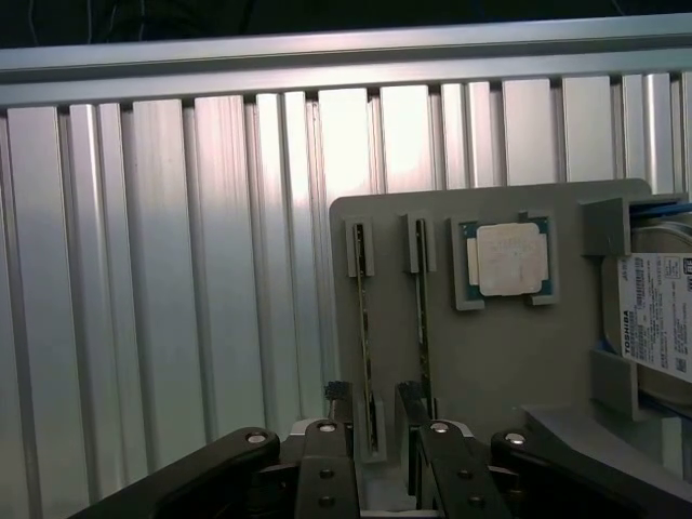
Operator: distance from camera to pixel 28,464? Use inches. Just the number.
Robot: 11.0
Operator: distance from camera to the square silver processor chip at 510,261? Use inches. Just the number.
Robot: 10.1
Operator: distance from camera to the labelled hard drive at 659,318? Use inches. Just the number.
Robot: 8.6
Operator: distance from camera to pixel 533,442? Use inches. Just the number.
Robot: 3.8
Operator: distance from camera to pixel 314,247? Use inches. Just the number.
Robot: 10.9
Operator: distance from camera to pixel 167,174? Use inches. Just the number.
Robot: 10.8
